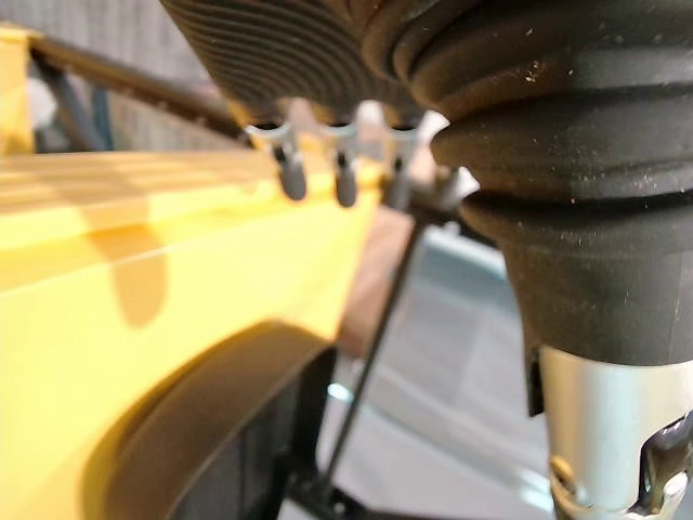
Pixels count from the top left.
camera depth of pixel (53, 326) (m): 0.09
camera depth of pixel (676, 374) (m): 0.05
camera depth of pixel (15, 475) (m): 0.11
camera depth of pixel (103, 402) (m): 0.13
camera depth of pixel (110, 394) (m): 0.13
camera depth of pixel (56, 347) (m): 0.10
